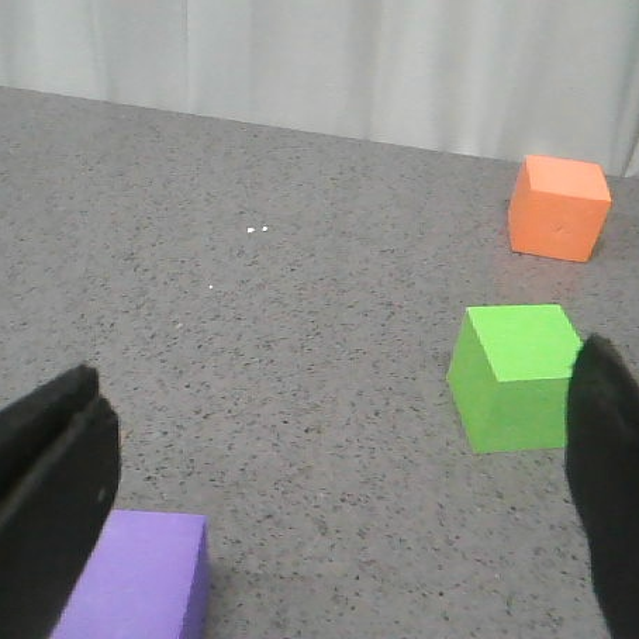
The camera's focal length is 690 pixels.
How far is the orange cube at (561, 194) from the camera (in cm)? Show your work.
Physical span ≈ 8.3 cm
Edges: (550, 257), (568, 159)
Apparent span = √((568 − 550)² + (257 − 159)²) = 100 px
Depth = focal length × physical span / apparent span = 690 × 8.3 / 100 = 57.3 cm
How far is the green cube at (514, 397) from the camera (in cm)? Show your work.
Physical span ≈ 8.4 cm
Edges: (512, 305), (516, 449)
Apparent span = √((516 − 512)² + (449 − 305)²) = 144 px
Depth = focal length × physical span / apparent span = 690 × 8.4 / 144 = 40.2 cm
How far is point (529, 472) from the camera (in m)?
0.40
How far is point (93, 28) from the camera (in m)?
0.66
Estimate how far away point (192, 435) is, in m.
0.39
